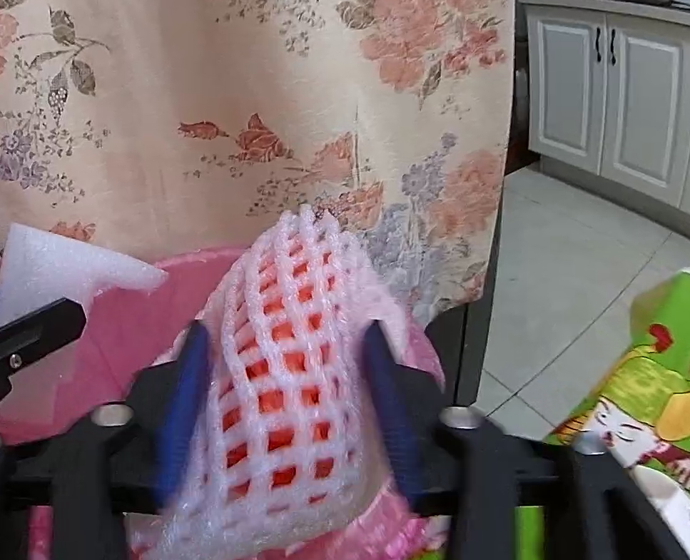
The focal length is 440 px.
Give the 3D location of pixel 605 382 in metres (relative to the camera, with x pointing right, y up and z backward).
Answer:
(0.180, -0.074, -0.259)

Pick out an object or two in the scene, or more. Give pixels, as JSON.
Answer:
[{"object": "fruit net sleeve", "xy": [287, 397]}]

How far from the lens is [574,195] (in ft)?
5.443

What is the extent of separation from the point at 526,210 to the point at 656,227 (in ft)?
1.855

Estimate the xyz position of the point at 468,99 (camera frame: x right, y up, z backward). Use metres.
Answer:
(0.149, 0.203, -0.466)

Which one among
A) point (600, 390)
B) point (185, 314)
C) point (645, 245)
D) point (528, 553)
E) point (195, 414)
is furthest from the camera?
point (645, 245)

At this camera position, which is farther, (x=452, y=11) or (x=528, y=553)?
(x=452, y=11)

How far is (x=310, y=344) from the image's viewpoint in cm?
11.4

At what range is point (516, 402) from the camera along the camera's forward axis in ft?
3.155

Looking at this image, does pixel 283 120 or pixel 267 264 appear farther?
pixel 283 120

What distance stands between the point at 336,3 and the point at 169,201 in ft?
0.749

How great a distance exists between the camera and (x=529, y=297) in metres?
1.237

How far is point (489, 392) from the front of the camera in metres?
0.998

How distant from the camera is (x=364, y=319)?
0.127 m

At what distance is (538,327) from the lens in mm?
1140

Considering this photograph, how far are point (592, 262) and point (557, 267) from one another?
13.8cm

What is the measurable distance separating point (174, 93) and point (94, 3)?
10.2 centimetres

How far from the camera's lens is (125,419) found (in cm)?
7.6
